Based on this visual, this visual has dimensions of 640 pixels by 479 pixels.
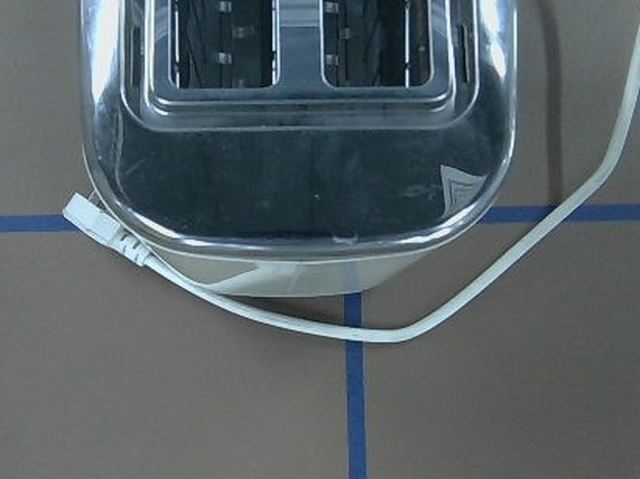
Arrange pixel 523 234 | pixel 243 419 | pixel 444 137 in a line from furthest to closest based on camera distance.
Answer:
pixel 523 234 > pixel 243 419 > pixel 444 137

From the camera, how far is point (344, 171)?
0.808 feet

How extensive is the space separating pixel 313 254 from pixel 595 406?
0.255 meters

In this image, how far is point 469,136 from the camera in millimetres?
252

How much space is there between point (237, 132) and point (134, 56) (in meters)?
0.045

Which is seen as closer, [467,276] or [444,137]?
[444,137]

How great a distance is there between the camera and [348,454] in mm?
410

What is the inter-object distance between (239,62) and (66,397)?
0.701 ft

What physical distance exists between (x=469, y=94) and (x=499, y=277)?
0.199 metres

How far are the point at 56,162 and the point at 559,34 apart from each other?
31.3 cm

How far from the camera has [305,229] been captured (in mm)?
244

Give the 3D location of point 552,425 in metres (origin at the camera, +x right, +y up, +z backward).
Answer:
(0.133, -0.107, -0.421)

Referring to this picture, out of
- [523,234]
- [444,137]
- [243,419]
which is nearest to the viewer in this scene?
[444,137]

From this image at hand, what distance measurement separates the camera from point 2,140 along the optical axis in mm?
427

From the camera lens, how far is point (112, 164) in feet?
0.797

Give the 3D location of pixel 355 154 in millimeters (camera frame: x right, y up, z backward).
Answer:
(12, 28, -247)

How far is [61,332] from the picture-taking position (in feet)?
1.347

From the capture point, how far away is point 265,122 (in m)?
0.247

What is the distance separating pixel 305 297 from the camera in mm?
423

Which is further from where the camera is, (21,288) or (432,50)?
(21,288)

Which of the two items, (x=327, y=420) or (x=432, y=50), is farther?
(x=327, y=420)

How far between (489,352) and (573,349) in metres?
0.049

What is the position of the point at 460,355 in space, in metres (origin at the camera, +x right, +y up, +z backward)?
(0.081, -0.068, -0.424)
